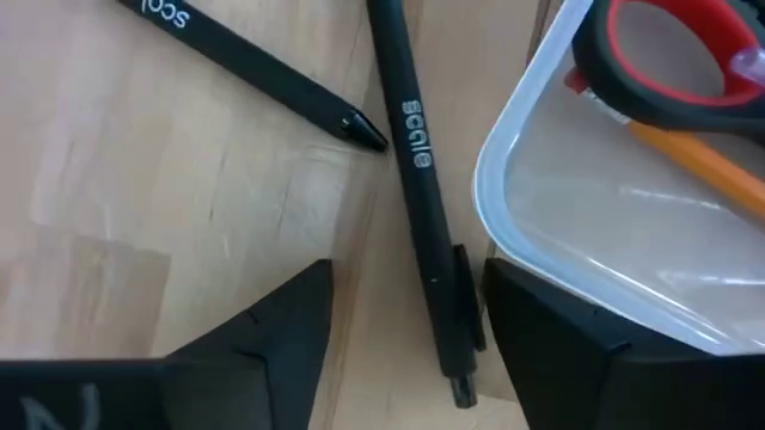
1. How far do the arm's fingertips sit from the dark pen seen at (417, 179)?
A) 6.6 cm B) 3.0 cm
B
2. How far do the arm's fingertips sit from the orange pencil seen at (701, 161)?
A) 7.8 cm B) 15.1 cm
A
